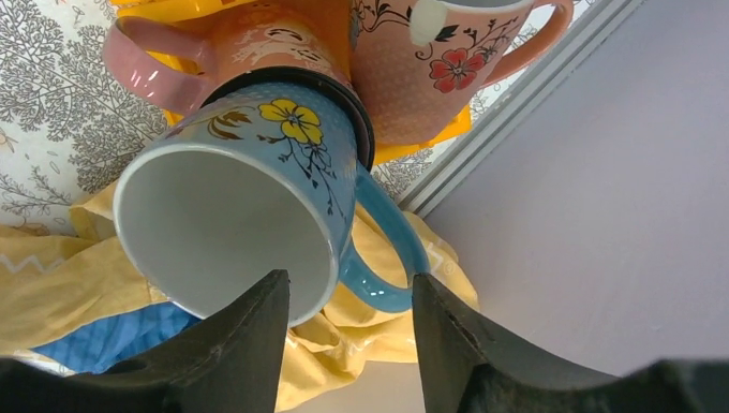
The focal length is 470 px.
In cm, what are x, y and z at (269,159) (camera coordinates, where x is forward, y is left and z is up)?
(14.0, 2.9, 1.4)

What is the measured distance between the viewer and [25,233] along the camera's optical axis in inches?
12.03

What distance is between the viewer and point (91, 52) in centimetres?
27.7

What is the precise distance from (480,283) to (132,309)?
0.879 ft

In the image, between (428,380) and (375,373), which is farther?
(375,373)

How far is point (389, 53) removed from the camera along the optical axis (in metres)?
0.203

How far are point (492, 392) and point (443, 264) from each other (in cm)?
29.1

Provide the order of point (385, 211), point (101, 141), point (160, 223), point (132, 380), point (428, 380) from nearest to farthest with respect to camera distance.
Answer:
point (132, 380) → point (428, 380) → point (160, 223) → point (385, 211) → point (101, 141)

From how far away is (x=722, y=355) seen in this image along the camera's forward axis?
0.264 meters

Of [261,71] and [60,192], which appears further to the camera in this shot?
[60,192]

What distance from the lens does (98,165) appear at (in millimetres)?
305

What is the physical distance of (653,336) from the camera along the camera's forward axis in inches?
11.43

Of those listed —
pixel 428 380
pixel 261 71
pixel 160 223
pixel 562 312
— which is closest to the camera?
pixel 428 380

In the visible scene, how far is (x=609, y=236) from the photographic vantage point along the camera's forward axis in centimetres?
34.6

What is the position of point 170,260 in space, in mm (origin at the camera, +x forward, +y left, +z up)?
(174, 74, -20)

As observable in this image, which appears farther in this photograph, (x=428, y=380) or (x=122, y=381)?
(x=428, y=380)

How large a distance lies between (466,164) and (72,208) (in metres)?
0.340

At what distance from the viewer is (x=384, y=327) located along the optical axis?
332 mm

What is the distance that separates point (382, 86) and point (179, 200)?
0.107 meters

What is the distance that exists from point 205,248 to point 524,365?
0.455ft

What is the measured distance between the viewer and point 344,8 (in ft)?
0.848

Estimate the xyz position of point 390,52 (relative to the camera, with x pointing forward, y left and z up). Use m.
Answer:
(0.202, -0.011, 0.066)

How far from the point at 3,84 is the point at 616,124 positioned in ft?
1.451
